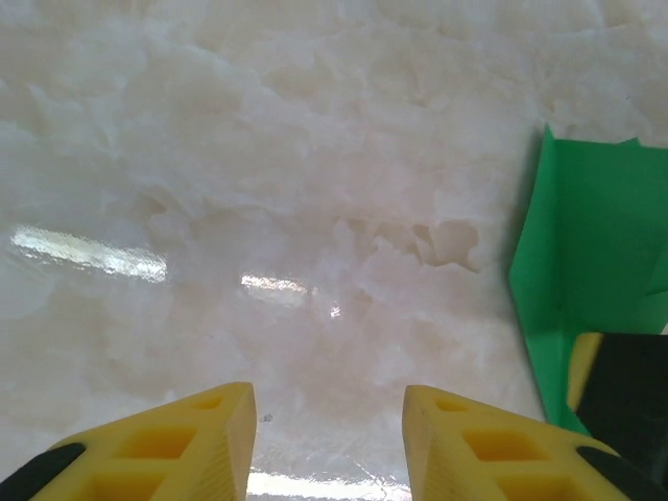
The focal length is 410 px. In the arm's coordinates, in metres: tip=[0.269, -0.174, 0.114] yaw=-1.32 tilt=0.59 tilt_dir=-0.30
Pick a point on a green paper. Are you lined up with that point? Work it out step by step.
Green paper: at (590, 263)
Going straight down, the gripper lands at: (256, 336)
Gap right in the image ≈ 0.177 m
Gap up in the image ≈ 0.035 m
Image right, in the arm's axes = (cos(yaw), sin(yaw)) = (cos(-1.32), sin(-1.32)) = (0.248, -0.969)
Image up, in the arm's axes = (-sin(yaw), cos(yaw)) = (0.969, 0.248)
Move = gap right * image right + gap up * image up = 0.177 * (0.248, -0.969) + 0.035 * (0.969, 0.248) = (0.078, -0.163) m
Target = tip + move = (0.269, -0.174) + (0.078, -0.163) = (0.347, -0.337) m
Length of the move = sqrt(0.078^2 + (-0.163)^2) = 0.181 m
Lined up (within 0.02 m)? 0.181 >= 0.02, so no
